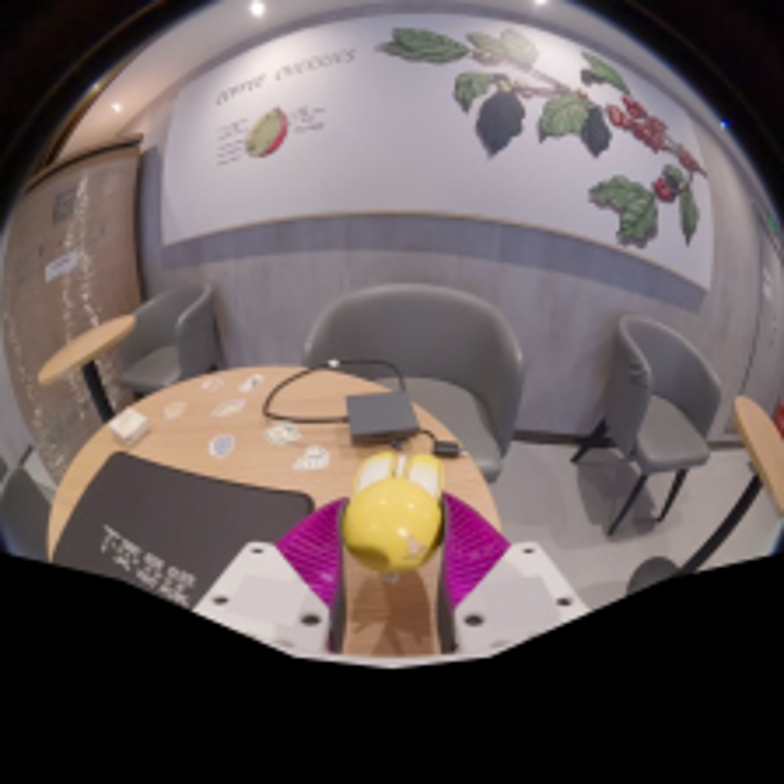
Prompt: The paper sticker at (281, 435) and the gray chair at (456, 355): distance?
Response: 32.8 inches.

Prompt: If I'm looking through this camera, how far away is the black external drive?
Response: 12.9 inches.

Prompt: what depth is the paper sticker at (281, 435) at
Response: 13.3 inches.

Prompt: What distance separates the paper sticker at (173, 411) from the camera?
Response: 14.4 inches.

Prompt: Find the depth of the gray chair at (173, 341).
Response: 58.8 inches.

